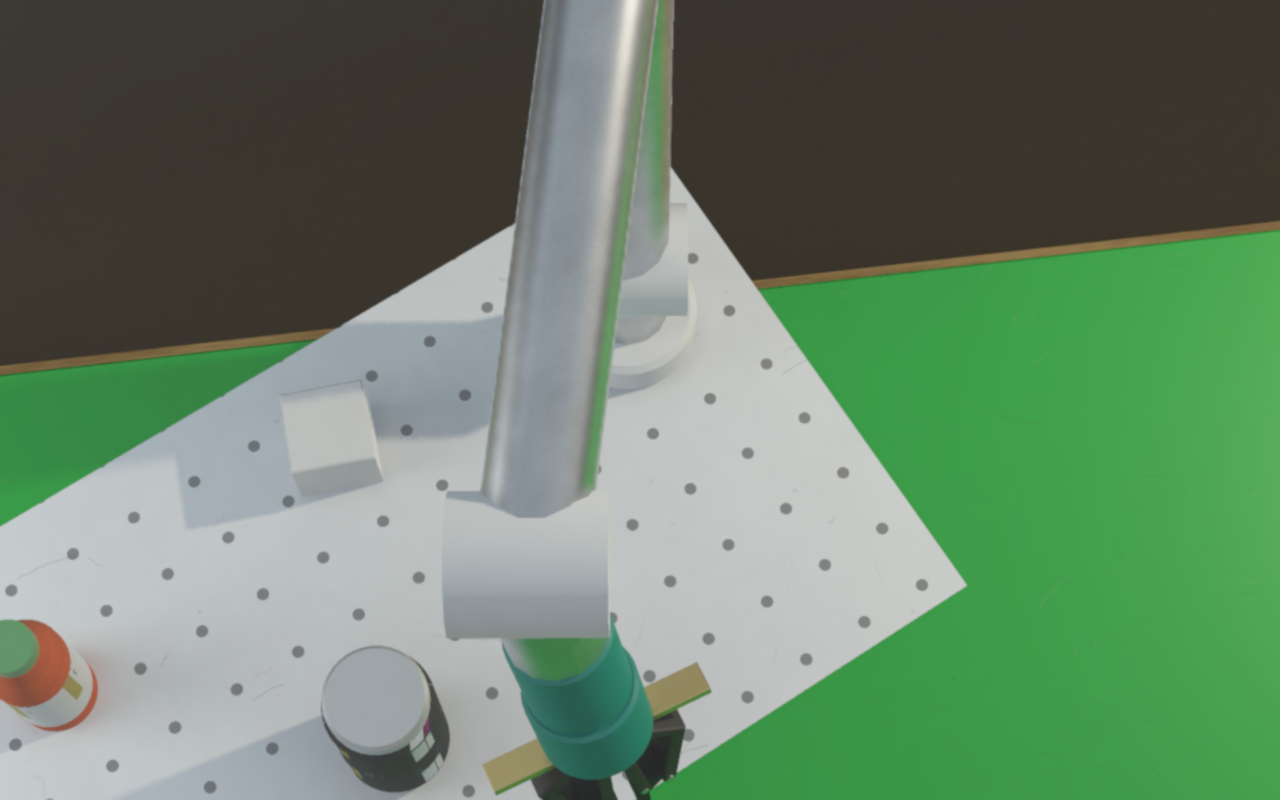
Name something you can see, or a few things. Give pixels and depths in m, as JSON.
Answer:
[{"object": "bottle", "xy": [44, 676], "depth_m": 1.335}, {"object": "jar", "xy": [385, 718], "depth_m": 1.296}]

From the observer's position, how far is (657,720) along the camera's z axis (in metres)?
1.225

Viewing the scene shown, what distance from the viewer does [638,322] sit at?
1.429 meters

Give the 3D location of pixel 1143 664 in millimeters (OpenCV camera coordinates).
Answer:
(301, 158, 1435)

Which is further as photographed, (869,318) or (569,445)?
(869,318)

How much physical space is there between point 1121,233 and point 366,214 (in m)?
0.702

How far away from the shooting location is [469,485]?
1.470 m

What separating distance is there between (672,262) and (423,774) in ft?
1.074

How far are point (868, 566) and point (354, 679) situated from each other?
334 millimetres

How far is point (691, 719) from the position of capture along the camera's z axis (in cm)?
142.3

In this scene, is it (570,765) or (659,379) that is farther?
(659,379)

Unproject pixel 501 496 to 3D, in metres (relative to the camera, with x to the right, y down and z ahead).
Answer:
(-0.060, 0.042, 1.037)

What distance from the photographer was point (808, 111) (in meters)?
1.855

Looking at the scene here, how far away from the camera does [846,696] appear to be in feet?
4.687

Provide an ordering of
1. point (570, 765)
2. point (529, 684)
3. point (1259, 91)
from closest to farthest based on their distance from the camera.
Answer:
point (529, 684)
point (570, 765)
point (1259, 91)

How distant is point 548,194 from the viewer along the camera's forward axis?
1.042 metres

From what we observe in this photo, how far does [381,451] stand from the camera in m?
1.477

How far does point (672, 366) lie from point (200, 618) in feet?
1.063
